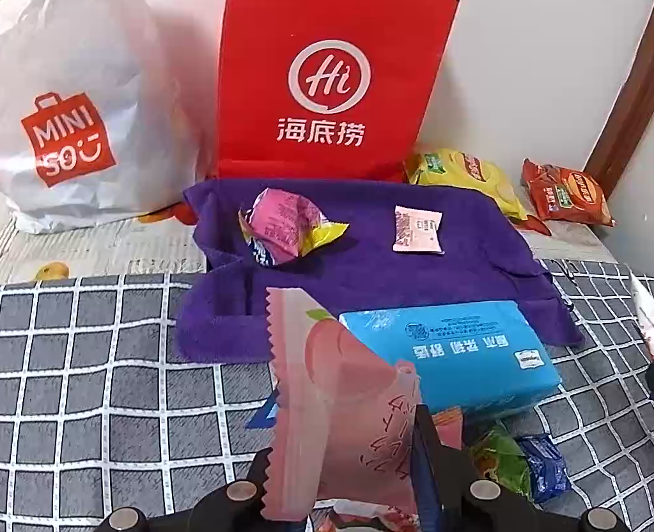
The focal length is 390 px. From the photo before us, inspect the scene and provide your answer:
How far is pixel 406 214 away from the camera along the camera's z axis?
44.9cm

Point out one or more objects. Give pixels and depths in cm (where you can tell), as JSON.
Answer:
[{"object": "blue tissue pack", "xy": [456, 352], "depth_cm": 24.9}, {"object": "pink peach snack packet", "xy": [342, 403]}, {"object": "purple towel", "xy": [368, 269], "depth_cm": 38.3}, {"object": "small pink sachet", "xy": [418, 231], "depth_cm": 41.9}]

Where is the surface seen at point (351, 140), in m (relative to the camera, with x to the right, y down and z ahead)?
(0.026, -0.143, 0.430)

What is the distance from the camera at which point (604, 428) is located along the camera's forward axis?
0.276 m

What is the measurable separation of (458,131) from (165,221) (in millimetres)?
445

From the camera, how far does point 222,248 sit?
346 mm

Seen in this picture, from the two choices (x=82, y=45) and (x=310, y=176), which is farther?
(x=310, y=176)

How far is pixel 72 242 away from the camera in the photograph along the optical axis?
36.7cm

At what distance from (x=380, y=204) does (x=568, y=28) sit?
44.8cm

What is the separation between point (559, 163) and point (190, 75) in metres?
0.653

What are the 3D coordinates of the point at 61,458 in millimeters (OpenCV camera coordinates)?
(-187, 122, 200)

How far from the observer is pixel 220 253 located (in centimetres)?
31.7

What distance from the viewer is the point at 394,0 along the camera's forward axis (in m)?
0.322

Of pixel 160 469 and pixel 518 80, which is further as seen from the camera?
pixel 518 80

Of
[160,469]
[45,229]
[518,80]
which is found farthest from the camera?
[518,80]

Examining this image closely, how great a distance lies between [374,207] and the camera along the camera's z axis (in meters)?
0.457

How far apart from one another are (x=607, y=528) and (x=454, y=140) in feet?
1.994

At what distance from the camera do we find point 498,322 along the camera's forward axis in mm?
276
